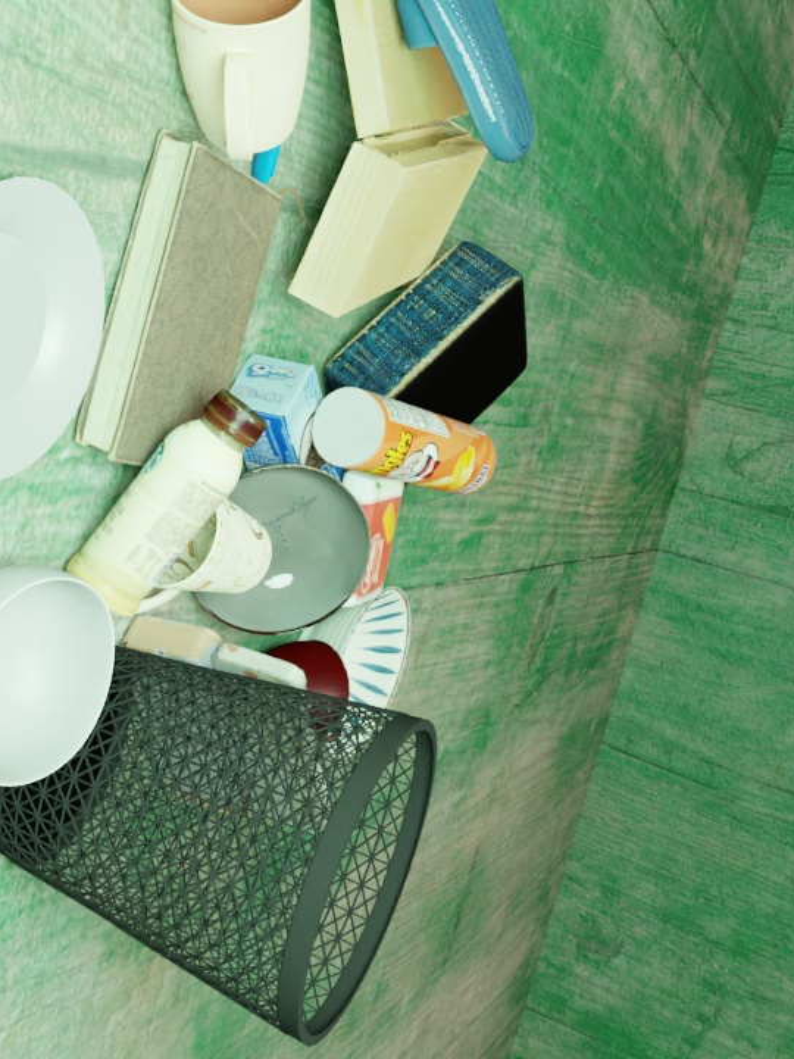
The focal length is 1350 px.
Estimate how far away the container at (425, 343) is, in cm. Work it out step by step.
Edges: (335, 390), (480, 247)
Actual size across the view ≈ 18.3 cm
Size in the image = √((480 − 335)² + (390 − 247)²) = 204 px
Depth = focal length × actual size ÷ size in the image = 1350 × 18.3 ÷ 204 = 121.1 cm
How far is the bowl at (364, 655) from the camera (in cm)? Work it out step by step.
Edges: (380, 589), (380, 708)
Actual size across the view ≈ 11.5 cm
Size in the image = 708 − 589 = 119 px
Depth = focal length × actual size ÷ size in the image = 1350 × 11.5 ÷ 119 = 130.5 cm
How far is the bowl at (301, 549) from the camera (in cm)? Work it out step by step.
Edges: (195, 593), (351, 593)
Actual size across the view ≈ 12.3 cm
Size in the image = 351 − 195 = 156 px
Depth = focal length × actual size ÷ size in the image = 1350 × 12.3 ÷ 156 = 106.4 cm
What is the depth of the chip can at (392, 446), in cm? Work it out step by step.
Edges: (313, 415), (493, 475)
Actual size across the view ≈ 15.7 cm
Size in the image = √((493 − 313)² + (475 − 415)²) = 190 px
Depth = focal length × actual size ÷ size in the image = 1350 × 15.7 ÷ 190 = 111.6 cm
